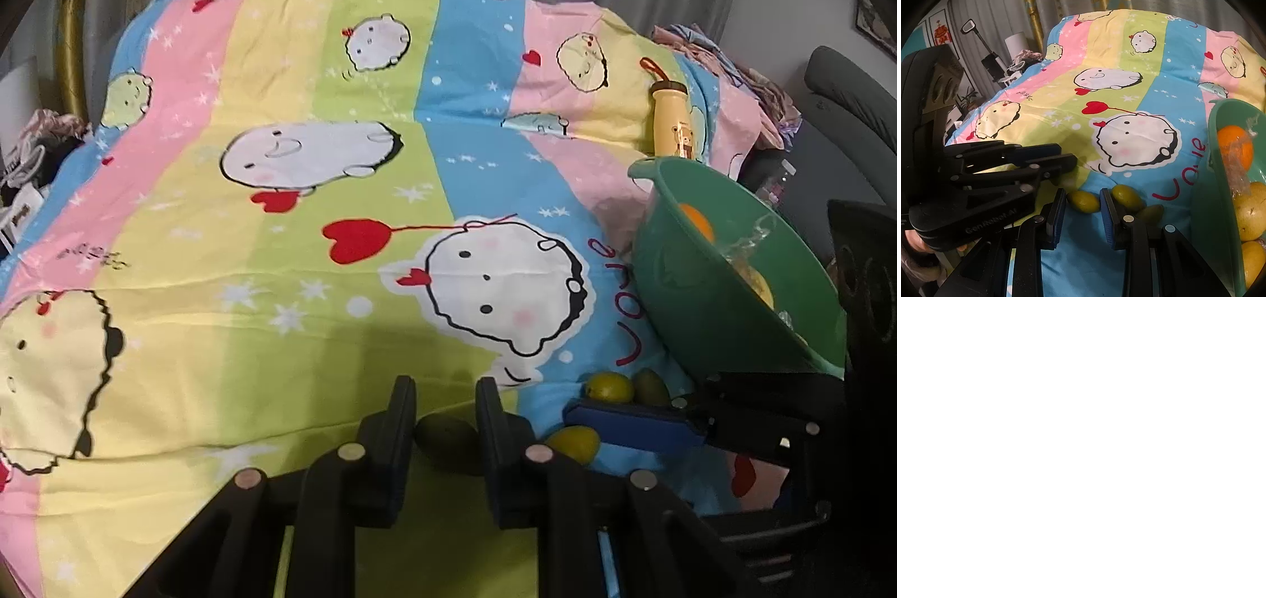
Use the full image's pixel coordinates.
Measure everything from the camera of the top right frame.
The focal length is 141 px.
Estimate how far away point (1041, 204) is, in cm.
13.1
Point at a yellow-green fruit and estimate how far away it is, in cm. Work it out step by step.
Position in the image: (1083, 202)
Edge pixels: (1080, 212), (1086, 191)
Apparent span = √((1086 − 1080)² + (212 − 191)²) = 22 px
Real span ≈ 1.9 cm
Depth = focal length × real span ÷ apparent span = 141 × 1.9 ÷ 22 = 12.2 cm
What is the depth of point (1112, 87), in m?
0.255
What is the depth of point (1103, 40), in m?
0.328
